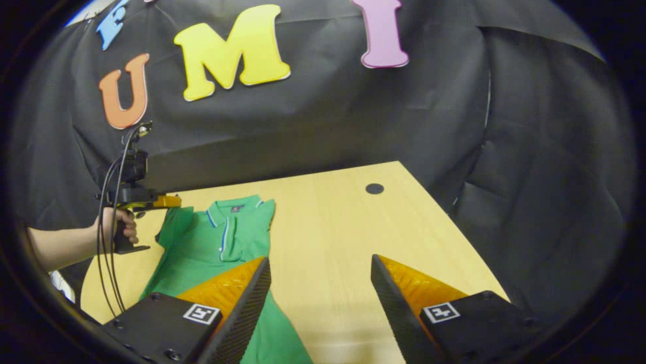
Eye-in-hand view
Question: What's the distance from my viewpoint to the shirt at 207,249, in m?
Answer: The shirt at 207,249 sits about 0.414 metres away.

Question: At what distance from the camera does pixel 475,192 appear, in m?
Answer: Pixel 475,192 sits about 0.684 metres away.

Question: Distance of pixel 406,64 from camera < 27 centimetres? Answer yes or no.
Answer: no

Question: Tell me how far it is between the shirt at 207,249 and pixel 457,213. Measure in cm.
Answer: About 95.6 centimetres apart.

